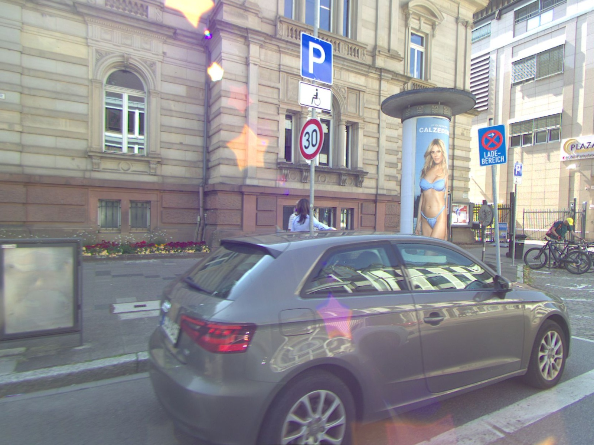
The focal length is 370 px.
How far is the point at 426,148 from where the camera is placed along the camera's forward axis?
9.11 m

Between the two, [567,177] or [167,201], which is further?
[567,177]

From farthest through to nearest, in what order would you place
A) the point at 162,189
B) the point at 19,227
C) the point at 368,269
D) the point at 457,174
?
the point at 457,174 > the point at 162,189 > the point at 19,227 > the point at 368,269

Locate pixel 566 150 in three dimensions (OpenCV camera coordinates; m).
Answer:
(17.89, -4.61, 23.83)

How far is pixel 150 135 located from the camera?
11339mm

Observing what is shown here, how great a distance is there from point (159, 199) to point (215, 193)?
1.90 meters

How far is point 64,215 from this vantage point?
1030cm

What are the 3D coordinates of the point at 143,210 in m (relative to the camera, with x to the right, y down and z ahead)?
(-4.79, -0.36, 11.57)

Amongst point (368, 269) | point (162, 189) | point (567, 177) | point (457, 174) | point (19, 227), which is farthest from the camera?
point (567, 177)

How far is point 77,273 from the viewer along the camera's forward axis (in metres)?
3.97

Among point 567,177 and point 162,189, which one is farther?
point 567,177

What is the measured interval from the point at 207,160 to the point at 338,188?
15.0ft

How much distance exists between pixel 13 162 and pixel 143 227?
355 centimetres

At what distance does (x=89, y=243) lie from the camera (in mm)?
10313

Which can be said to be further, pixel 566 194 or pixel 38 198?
pixel 566 194

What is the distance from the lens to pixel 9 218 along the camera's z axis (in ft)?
31.6

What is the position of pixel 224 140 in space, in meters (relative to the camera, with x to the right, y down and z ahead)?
(-2.19, -2.40, 11.15)

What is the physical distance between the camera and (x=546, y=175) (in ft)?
82.0

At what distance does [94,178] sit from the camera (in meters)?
10.5

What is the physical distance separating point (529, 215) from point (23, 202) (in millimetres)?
28953

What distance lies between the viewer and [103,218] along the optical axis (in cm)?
1104

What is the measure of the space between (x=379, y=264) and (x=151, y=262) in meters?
7.88

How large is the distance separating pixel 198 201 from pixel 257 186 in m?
2.04
